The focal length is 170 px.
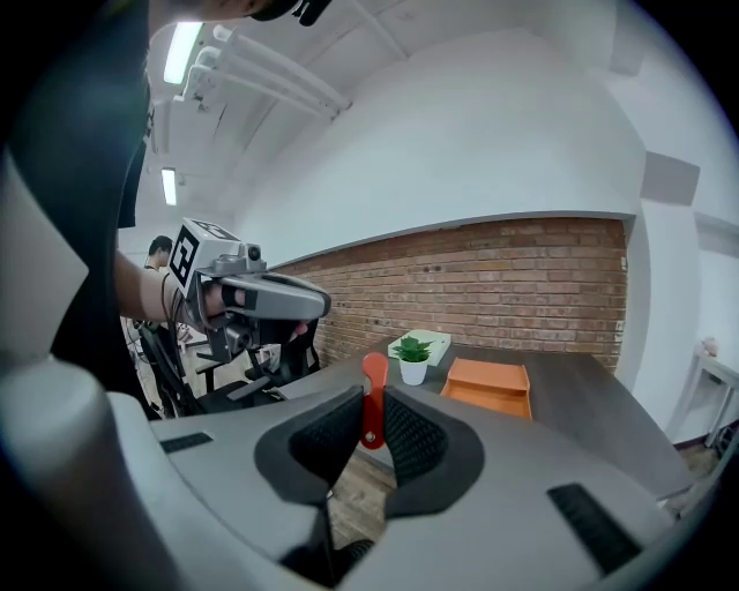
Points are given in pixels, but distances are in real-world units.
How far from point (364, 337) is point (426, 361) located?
33.90 inches

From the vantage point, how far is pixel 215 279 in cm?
14.7

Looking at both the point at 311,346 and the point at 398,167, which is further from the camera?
the point at 311,346

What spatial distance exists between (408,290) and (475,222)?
574 millimetres

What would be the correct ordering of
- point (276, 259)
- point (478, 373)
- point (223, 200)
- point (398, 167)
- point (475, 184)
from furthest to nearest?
point (223, 200)
point (276, 259)
point (398, 167)
point (475, 184)
point (478, 373)

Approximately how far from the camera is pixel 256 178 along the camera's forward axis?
8.107ft

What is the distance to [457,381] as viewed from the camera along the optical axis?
0.49 m

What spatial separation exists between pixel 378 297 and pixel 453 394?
2.884ft

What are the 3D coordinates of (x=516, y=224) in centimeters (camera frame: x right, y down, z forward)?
(76.9, -38.7, 71.2)

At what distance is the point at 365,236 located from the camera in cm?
114.3

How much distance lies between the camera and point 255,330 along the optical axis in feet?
0.68

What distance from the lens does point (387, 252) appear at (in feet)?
3.97

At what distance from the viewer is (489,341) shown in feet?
2.79

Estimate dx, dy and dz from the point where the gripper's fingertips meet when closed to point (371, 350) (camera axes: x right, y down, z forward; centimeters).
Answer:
(1.7, 24.9, 88.3)

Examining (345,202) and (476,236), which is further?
(345,202)

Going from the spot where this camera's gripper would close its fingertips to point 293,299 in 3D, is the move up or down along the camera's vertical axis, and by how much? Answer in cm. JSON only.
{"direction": "up", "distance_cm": 5.2}

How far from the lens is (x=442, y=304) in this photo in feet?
3.30

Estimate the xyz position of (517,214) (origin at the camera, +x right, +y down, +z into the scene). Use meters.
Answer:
(0.694, -0.395, 0.625)

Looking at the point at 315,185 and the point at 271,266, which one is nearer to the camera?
the point at 315,185

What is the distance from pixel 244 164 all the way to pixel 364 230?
9.418 feet

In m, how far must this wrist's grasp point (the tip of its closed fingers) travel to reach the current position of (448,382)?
0.52

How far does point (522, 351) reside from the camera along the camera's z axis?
2.397 ft

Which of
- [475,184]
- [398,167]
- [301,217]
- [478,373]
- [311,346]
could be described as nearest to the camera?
[478,373]

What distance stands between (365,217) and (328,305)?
1107 mm

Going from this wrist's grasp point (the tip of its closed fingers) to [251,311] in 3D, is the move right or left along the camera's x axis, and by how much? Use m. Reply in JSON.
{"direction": "left", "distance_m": 0.107}

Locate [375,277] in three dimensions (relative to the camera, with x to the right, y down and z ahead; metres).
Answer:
(0.048, -0.155, 1.290)

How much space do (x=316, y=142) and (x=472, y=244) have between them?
1.80m
